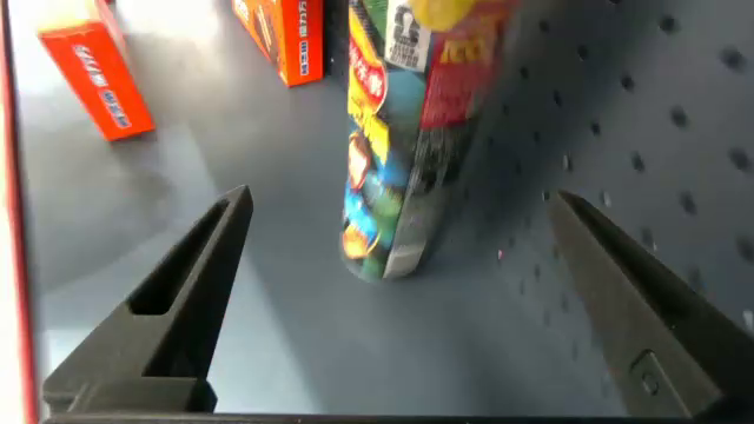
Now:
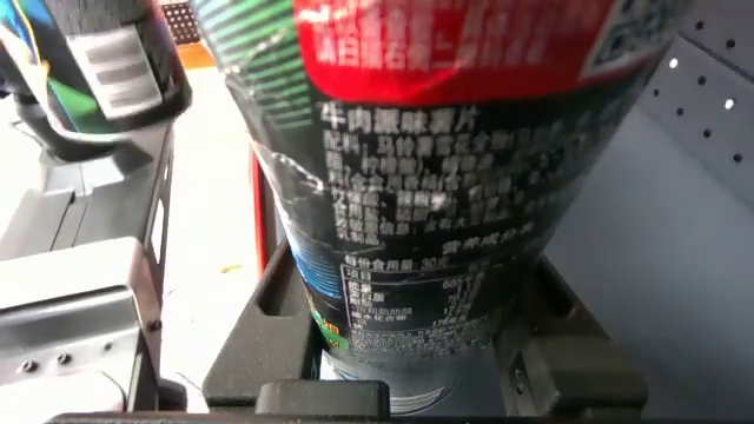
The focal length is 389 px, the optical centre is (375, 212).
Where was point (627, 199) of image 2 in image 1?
hidden
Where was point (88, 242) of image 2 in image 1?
out of view
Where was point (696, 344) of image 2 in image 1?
[389, 312]
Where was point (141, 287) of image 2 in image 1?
out of view
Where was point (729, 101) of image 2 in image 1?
hidden
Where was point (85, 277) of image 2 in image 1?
out of view
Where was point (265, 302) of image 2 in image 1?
on the gripper
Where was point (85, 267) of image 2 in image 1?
out of view
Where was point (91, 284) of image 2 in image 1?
out of view
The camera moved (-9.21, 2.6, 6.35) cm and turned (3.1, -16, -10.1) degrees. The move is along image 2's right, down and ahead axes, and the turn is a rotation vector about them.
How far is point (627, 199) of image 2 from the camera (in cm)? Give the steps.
Match in image 1: hidden, so can't triangulate
Depth by eye: about 25.9 cm
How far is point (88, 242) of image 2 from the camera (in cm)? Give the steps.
Match in image 1: out of view, so can't triangulate
Depth by eye: about 36.4 cm
